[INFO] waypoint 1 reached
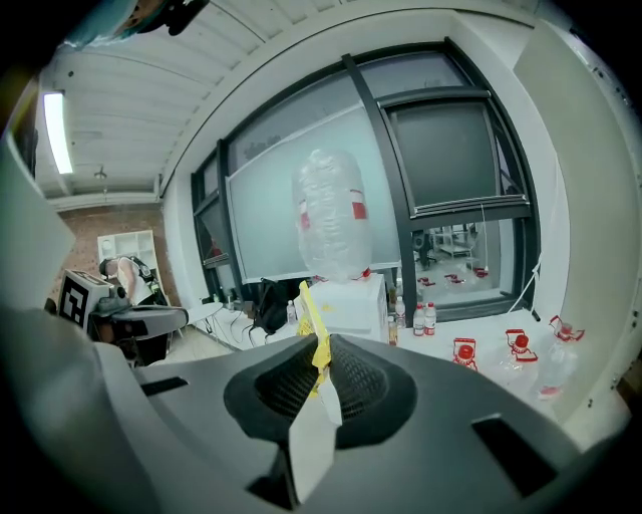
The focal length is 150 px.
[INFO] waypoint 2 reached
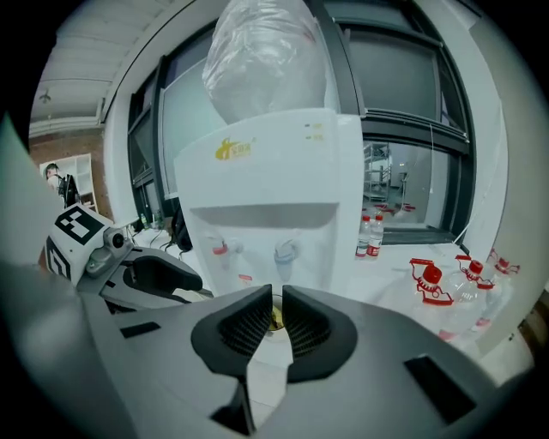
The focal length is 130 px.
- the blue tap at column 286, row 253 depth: 0.22 meters.
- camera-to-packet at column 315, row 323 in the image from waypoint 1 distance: 0.12 meters.
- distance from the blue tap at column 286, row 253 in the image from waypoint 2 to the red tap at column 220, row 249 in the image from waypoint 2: 0.12 meters.
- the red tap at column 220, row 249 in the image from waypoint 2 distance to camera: 0.22 meters.
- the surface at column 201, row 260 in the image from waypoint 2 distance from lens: 0.27 meters.
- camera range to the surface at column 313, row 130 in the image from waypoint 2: 0.12 meters.
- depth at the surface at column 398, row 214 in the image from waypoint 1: 0.84 meters.
